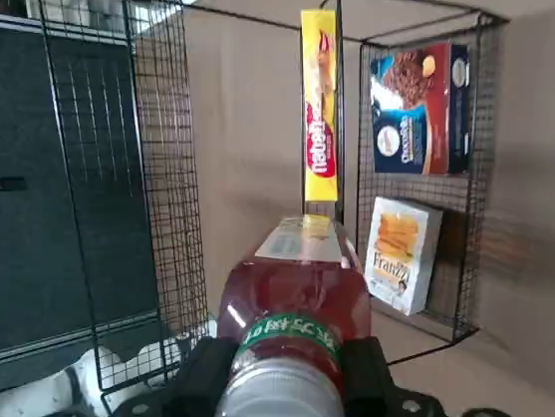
Width-wise, the long yellow packet comes in at 3.3 cm.
The longest measurement of the long yellow packet is around 19.4 cm.
Along the camera's viewing axis, the long yellow packet is 40.4 cm out.
